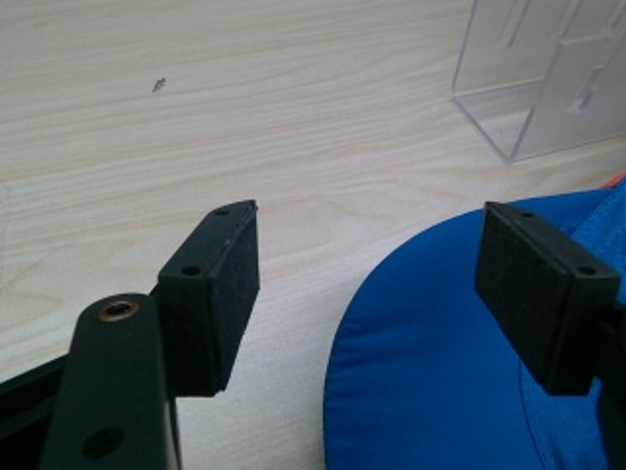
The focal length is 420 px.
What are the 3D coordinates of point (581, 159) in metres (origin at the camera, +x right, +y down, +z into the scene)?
(0.149, -0.042, 0.224)

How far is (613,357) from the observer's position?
68 millimetres

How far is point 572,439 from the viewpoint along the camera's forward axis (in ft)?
0.44

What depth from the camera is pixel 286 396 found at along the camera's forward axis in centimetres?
15.1

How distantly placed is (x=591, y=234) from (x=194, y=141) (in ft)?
0.64

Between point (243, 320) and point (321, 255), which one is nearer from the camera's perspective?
point (243, 320)

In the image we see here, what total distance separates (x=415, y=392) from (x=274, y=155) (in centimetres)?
14.3

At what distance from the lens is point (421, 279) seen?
5.40 inches

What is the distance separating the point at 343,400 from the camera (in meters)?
0.13

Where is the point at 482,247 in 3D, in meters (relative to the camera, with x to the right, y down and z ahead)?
(0.041, 0.003, 0.101)

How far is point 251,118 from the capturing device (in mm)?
249

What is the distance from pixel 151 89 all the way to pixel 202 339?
0.23 m

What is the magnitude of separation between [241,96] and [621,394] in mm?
244

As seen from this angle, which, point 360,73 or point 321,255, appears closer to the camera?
point 321,255

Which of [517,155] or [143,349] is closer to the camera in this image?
[143,349]

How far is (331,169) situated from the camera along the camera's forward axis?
0.729 feet

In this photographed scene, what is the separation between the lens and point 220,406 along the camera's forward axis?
0.15 m

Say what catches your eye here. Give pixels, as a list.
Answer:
- clear plastic rack (613, 73)
